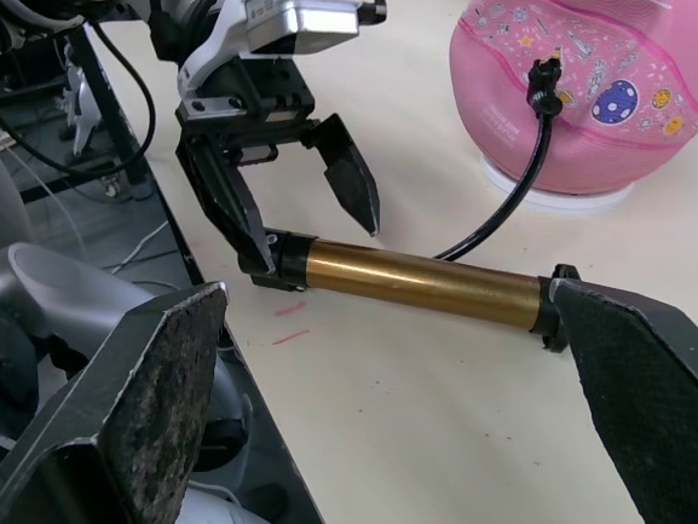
What distance separates the thin black hose located at (503, 209) from the camera? Spell it out.
Answer: Two hundred seventy-five millimetres.
Camera-to-point (281, 81) range? Spell it out.
Answer: Two hundred forty-two millimetres.
Give the depth of point (317, 258) relative to the camera. Spell it out.
Answer: Two hundred sixty-six millimetres.
